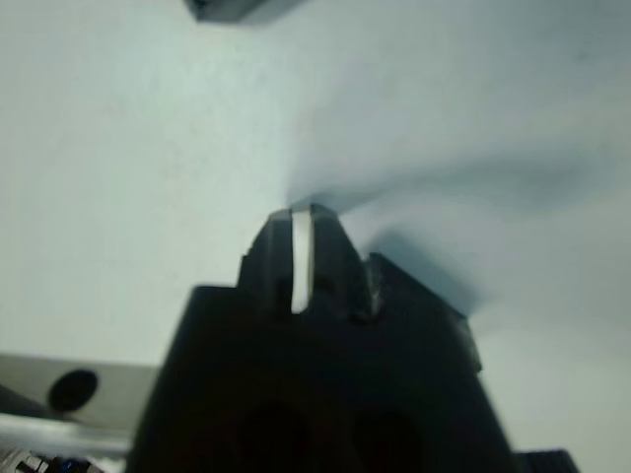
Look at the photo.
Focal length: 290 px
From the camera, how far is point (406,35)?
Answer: Close to 3.2 inches.
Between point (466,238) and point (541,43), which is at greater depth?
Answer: Point (466,238) is the farther one.
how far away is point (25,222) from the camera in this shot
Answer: About 6.7 inches from the camera.
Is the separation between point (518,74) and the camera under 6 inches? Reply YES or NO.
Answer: YES
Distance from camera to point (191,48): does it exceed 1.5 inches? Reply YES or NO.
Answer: YES
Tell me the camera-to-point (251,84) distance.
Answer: Looks like 3.9 inches.
